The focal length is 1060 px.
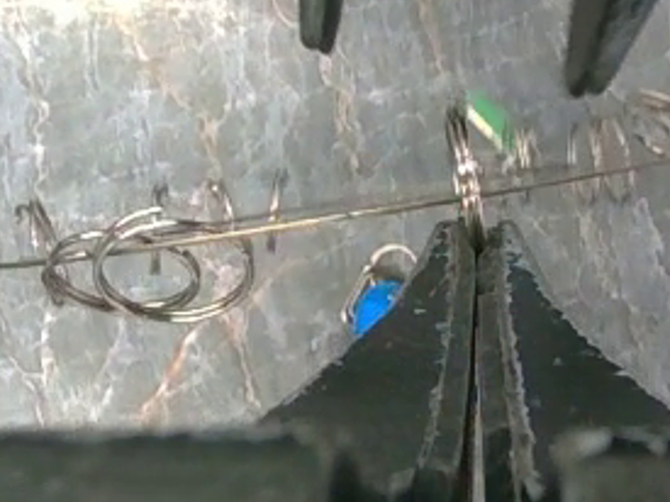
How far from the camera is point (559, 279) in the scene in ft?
1.222

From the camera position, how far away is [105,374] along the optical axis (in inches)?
14.31

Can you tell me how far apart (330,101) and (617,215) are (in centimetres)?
11.1

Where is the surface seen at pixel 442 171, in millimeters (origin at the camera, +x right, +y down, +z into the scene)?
(39, -28, 371)

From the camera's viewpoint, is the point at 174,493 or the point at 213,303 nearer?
the point at 174,493

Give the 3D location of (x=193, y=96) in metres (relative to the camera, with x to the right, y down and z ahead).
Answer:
(-0.047, -0.054, 0.367)

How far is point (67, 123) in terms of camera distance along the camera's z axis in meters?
0.365

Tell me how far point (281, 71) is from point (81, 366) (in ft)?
0.383

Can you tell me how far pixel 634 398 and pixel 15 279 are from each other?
306mm

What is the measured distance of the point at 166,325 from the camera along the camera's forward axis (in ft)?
1.197

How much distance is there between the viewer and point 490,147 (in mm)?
372

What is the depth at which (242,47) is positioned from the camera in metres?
0.368

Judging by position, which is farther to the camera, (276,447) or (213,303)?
(213,303)

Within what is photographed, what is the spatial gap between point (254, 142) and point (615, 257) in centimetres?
13.4

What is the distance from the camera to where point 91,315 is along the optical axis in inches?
14.32

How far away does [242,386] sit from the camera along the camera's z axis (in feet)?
1.200

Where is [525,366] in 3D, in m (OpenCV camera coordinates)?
(0.017, 0.010, 0.093)

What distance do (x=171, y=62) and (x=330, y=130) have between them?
59 millimetres

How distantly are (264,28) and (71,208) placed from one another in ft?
0.288

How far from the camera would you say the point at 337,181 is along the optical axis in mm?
369
